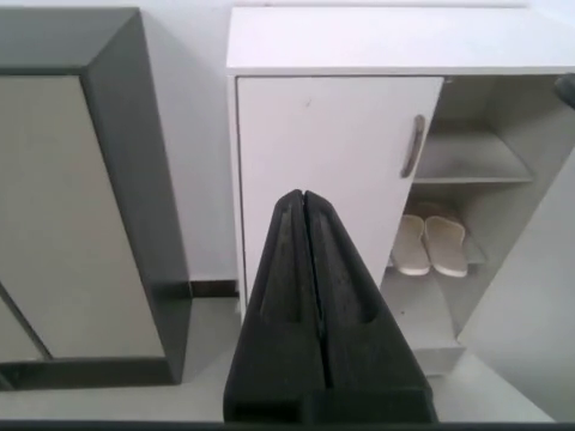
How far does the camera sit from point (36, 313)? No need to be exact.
0.77 m
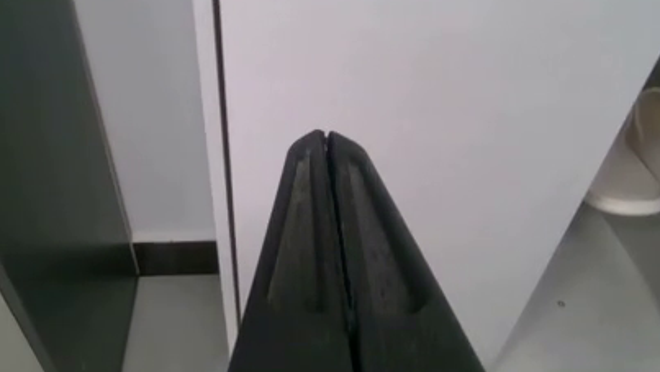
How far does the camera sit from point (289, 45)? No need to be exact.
0.31 m
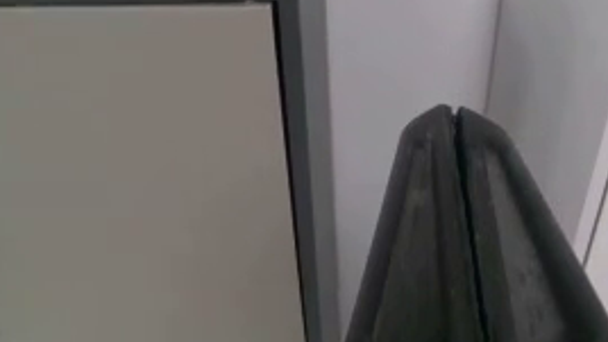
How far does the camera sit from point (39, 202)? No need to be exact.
0.48 m
